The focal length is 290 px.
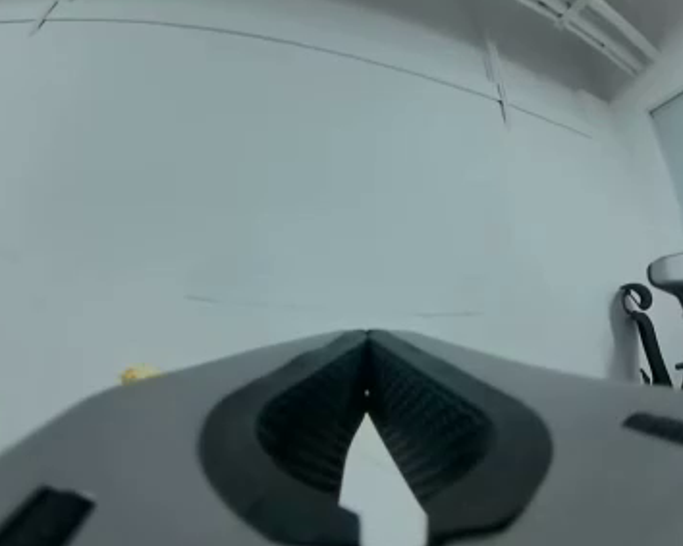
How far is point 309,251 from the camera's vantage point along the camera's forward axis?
3.067 feet

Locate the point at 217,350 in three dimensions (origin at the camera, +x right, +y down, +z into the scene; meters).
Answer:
(-0.359, 0.235, 0.847)

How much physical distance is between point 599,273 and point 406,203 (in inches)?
46.74

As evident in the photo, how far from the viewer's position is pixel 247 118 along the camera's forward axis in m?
0.922

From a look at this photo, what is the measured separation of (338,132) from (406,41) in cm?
75.9

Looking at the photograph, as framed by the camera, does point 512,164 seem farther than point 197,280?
Yes

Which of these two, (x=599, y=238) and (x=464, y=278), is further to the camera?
(x=599, y=238)

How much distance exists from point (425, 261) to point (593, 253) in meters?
1.057

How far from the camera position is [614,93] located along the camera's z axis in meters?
1.556

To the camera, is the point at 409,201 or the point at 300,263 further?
the point at 409,201

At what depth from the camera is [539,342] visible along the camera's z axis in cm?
110.5

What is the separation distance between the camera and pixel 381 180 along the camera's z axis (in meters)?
1.016

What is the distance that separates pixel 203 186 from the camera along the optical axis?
2.860 feet

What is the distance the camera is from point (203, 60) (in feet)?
2.930

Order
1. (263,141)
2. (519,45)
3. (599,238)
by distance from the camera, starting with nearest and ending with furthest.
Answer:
1. (263,141)
2. (599,238)
3. (519,45)

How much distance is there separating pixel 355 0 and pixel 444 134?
94.5 centimetres

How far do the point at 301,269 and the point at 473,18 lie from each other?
197.5 cm

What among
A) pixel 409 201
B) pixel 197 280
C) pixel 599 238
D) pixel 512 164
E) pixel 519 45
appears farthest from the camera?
pixel 519 45

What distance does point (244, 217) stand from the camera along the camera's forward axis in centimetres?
89.5

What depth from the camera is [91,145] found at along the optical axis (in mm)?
782

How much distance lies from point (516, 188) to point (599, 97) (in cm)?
167.3

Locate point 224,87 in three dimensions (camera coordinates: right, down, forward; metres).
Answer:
(-0.459, -0.670, 0.907)

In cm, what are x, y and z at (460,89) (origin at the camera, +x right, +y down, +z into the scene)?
(59.3, -88.2, 116.7)
